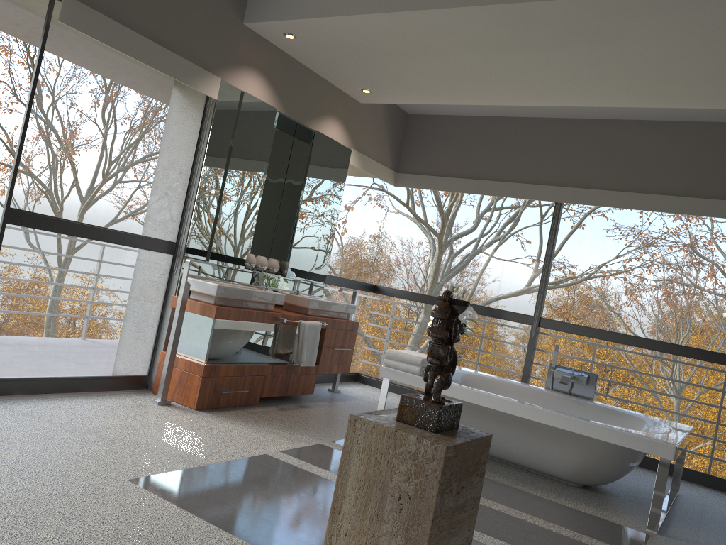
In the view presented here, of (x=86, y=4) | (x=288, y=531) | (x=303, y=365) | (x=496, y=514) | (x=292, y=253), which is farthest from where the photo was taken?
(x=292, y=253)

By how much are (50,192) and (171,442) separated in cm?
2157

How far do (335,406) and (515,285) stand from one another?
11.7 ft

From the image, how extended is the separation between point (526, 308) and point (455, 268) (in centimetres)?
1380

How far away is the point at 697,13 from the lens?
10.8ft

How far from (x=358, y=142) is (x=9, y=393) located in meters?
3.77

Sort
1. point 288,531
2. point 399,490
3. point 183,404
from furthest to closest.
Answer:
point 183,404 → point 288,531 → point 399,490

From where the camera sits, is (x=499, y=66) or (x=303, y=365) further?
(x=303, y=365)

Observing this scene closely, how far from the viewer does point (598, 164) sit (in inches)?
229

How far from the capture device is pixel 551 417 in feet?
12.8

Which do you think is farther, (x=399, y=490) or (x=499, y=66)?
(x=499, y=66)

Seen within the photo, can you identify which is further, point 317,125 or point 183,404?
point 317,125

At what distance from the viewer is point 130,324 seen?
304 inches

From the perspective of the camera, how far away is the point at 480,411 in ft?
14.3

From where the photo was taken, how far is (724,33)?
3445 mm

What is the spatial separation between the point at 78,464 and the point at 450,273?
17.5 meters

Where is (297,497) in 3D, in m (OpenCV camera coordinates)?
(-0.31, 1.09, 2.98)

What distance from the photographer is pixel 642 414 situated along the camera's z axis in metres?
4.75

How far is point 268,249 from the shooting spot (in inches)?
222

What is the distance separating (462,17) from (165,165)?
18.0 feet

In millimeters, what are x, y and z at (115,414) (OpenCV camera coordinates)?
(-1473, 882, 3737)

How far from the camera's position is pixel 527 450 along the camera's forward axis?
14.0 feet

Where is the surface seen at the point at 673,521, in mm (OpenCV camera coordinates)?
(1907, 1566, 3865)
